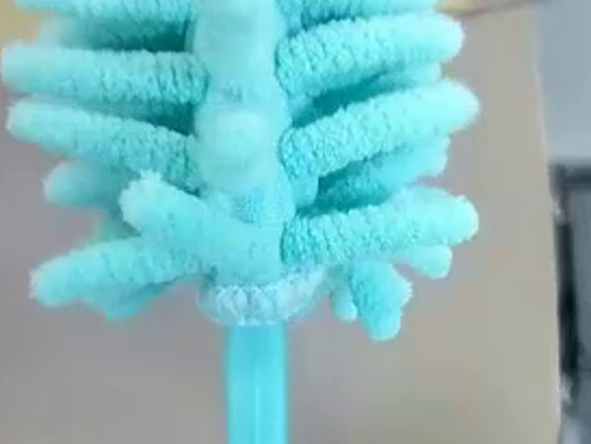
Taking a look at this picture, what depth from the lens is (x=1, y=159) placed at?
0.48m

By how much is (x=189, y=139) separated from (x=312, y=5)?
25 millimetres

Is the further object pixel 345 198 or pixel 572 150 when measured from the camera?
pixel 572 150

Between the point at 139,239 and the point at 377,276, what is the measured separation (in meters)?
0.04

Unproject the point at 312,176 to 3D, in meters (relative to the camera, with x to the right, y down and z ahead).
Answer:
(0.002, -0.006, 0.105)

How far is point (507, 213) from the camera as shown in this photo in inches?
26.98

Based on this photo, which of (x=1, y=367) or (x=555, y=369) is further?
(x=555, y=369)

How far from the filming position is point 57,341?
1.664ft

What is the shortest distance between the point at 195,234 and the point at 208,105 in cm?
1.7

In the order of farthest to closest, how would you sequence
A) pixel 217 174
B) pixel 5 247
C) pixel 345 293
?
pixel 5 247
pixel 345 293
pixel 217 174

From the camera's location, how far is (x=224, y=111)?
0.327 feet

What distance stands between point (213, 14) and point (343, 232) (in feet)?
0.11

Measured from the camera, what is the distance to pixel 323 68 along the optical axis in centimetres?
10.4

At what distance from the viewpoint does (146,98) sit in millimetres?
104

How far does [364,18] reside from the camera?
109 mm

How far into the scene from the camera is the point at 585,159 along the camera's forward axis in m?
1.48

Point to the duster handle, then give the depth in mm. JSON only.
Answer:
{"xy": [258, 427], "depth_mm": 117}

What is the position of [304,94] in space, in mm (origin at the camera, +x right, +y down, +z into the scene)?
(1, -17, 105)
